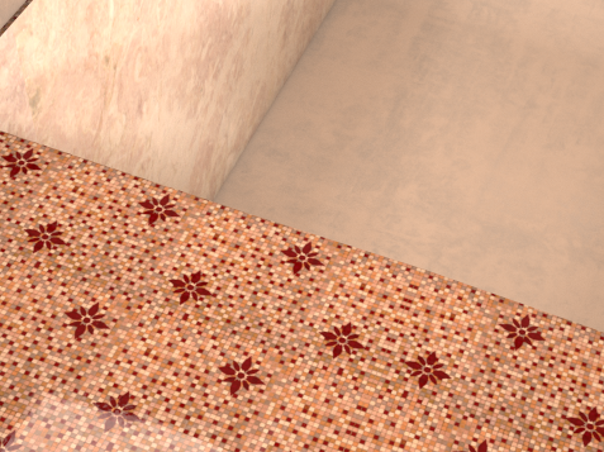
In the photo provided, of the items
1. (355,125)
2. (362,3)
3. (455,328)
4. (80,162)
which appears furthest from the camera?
(362,3)

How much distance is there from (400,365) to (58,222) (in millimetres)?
1347

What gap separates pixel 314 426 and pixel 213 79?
411cm

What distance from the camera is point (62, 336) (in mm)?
3774

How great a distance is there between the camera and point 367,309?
388 cm

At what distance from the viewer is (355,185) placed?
8.27m

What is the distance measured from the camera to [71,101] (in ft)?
18.1

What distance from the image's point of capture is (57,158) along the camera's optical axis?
169 inches

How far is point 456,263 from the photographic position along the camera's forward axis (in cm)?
783

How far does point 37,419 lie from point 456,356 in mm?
1388

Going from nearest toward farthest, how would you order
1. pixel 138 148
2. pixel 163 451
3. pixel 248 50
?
pixel 163 451 → pixel 138 148 → pixel 248 50

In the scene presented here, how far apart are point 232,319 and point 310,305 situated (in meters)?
0.28

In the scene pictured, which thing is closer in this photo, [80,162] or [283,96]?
[80,162]

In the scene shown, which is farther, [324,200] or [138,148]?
[324,200]

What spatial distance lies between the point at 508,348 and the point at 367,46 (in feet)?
19.0

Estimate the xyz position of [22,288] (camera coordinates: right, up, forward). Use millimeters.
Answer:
(-960, -215, 3898)

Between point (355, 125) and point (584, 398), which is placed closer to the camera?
point (584, 398)

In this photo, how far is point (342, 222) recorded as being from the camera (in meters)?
8.03

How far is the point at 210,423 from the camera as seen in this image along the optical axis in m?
3.58

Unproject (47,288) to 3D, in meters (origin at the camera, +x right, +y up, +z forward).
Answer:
(-0.87, -0.22, 3.90)

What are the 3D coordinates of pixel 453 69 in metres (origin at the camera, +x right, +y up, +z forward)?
(1.25, 1.28, 9.12)

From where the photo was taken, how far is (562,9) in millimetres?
9668

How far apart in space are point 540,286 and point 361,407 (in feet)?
14.3
